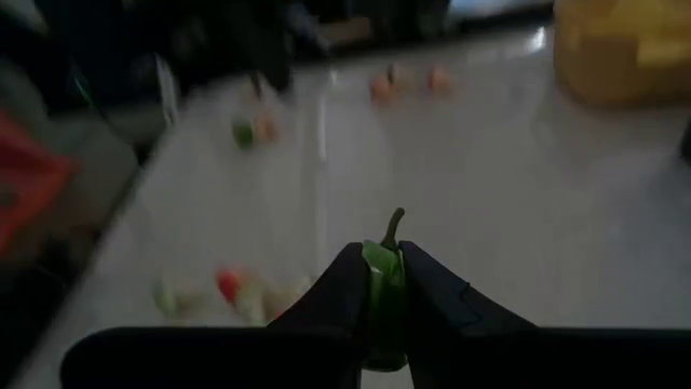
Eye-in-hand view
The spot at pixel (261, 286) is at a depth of 9.6 inches.
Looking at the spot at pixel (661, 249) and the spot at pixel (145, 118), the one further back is the spot at pixel (145, 118).
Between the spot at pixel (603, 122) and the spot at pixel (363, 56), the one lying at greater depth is the spot at pixel (363, 56).
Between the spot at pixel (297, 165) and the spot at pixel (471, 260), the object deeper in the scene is the spot at pixel (297, 165).
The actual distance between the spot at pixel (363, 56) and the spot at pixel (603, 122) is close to 13.5 inches.
